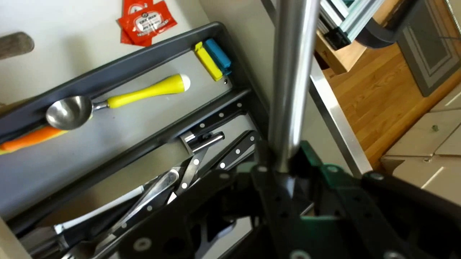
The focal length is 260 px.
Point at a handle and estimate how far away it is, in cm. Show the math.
Pixel: (175, 85)
Edge pixels: (107, 100), (189, 80)
Apparent span = sqrt((189 - 107)^2 + (100 - 80)^2) = 84 px
Real span: about 11.4 cm
Distance from the camera = focal length * real span / apparent span = 260 * 11.4 / 84 = 35.3 cm
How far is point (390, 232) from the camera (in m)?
0.08
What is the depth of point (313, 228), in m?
0.09
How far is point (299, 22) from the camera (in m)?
0.12
